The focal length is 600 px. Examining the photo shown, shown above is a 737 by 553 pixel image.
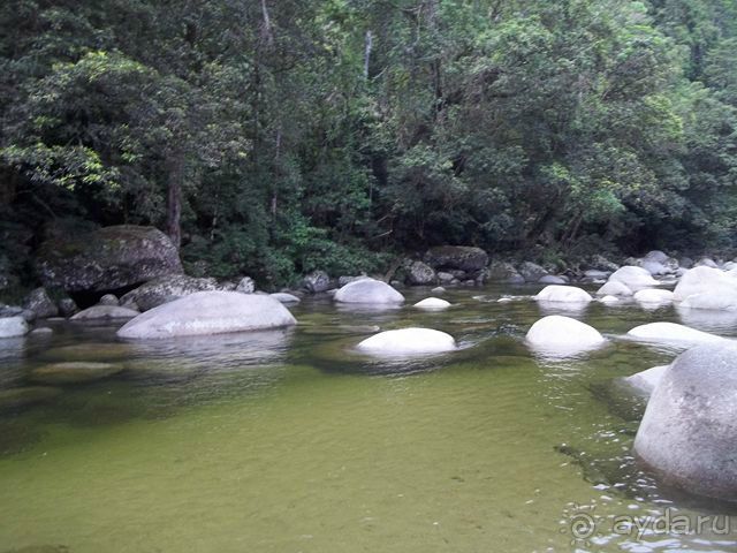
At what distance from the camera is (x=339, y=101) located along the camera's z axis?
19.4 metres

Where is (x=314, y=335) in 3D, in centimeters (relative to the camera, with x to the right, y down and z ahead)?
(-83, 92, 926)

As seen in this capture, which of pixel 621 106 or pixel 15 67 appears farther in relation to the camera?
pixel 621 106

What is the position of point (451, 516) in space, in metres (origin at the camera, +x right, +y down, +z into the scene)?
(0.44, 1.27, 3.17)

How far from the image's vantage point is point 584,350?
7.53 m

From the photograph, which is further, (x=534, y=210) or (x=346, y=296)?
(x=534, y=210)

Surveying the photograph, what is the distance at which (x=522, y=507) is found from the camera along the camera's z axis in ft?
10.7

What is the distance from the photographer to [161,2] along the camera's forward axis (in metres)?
12.8

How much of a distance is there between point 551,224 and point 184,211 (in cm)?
1537

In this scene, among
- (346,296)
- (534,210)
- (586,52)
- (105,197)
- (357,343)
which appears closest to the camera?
(357,343)

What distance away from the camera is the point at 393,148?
64.8 ft

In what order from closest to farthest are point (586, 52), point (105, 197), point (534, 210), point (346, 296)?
point (105, 197) < point (346, 296) < point (586, 52) < point (534, 210)

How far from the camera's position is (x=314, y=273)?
17750mm

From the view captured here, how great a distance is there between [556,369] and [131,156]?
723 cm

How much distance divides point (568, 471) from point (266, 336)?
241 inches

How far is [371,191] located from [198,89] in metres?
9.76

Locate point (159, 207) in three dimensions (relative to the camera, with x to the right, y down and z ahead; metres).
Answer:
(-4.87, -1.60, 13.95)

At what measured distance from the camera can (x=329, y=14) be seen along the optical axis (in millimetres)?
19312

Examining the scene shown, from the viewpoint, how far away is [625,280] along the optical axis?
18.5 meters

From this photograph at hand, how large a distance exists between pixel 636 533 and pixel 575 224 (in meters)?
24.3

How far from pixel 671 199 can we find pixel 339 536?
29163 mm

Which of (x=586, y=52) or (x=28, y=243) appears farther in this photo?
(x=586, y=52)

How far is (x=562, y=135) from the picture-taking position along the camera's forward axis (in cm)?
1998
